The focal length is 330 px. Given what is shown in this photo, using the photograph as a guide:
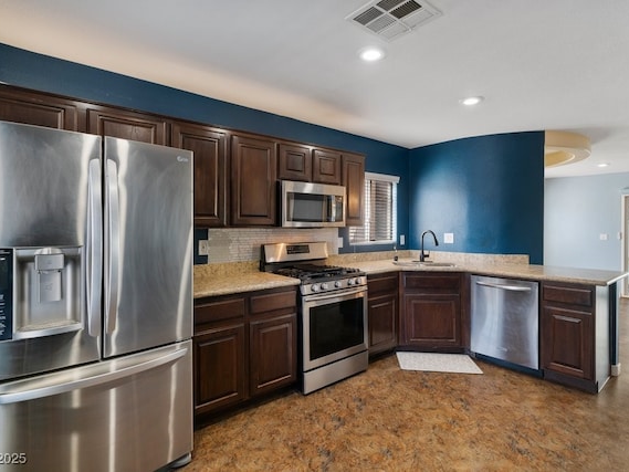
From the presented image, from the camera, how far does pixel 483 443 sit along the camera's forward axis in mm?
2104

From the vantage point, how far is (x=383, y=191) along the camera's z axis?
4511mm

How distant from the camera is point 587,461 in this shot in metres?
1.93

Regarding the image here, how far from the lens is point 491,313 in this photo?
3.31 meters

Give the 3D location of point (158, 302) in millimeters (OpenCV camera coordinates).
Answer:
(-847, 361, 1827)

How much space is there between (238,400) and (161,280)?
1.12 meters

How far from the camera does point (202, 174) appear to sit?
2.53 m

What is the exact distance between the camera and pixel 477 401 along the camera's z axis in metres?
2.62

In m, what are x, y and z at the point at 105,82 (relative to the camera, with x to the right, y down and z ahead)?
(-1.52, -1.12, 2.45)

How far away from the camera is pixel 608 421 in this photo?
233 centimetres

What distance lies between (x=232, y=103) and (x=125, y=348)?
7.42 ft

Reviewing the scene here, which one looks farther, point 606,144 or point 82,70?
point 606,144

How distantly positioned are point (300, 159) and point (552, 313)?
263 cm

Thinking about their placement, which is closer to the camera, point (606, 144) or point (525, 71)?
point (525, 71)

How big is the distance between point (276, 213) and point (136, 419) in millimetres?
1798

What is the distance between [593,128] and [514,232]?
4.67ft

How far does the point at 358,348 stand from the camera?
3.11m

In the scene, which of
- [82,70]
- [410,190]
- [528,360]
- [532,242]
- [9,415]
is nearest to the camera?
[9,415]

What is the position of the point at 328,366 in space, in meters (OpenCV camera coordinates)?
(0.13, 1.12, 2.87)

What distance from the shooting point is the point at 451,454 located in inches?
79.0

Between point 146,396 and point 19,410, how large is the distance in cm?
51

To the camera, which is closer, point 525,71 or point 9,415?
point 9,415

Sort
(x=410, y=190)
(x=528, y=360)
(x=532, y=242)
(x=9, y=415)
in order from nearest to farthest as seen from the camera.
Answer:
(x=9, y=415) → (x=528, y=360) → (x=532, y=242) → (x=410, y=190)
